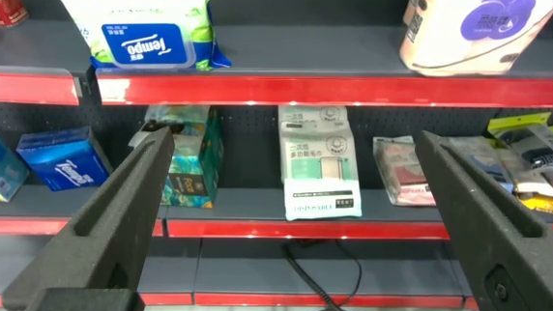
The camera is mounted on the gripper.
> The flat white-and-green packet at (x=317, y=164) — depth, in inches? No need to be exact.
29
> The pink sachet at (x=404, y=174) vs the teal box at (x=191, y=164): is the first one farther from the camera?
yes
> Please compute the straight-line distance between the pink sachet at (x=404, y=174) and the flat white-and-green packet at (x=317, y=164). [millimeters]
228
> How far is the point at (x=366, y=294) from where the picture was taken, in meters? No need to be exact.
1.02
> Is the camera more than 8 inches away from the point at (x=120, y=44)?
yes
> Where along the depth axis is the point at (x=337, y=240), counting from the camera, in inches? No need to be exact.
43
